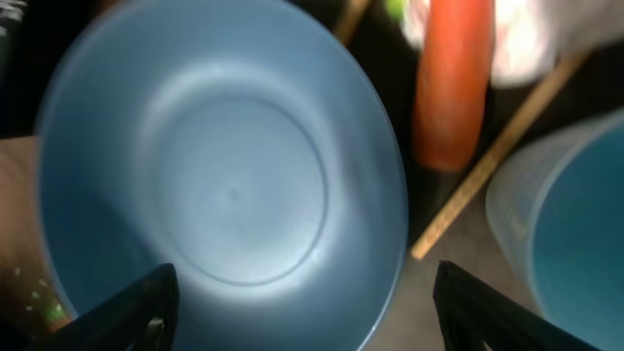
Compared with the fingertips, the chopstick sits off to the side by 0.087 metres to the right.
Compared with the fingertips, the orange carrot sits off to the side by 0.059 metres to the right.
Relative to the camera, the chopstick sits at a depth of 0.146 metres.
